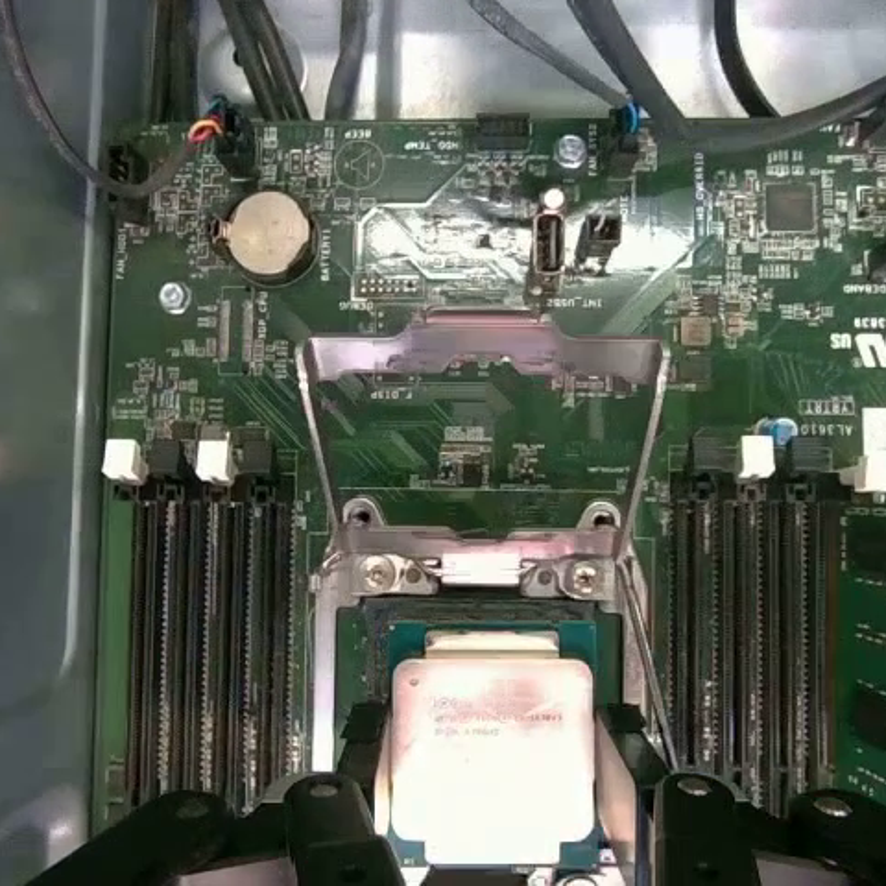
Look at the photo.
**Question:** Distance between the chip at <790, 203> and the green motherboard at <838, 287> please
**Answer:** 2.3 cm.

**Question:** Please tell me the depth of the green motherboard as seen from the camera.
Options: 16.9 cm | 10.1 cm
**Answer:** 16.9 cm

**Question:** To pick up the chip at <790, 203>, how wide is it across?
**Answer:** 1.2 cm.

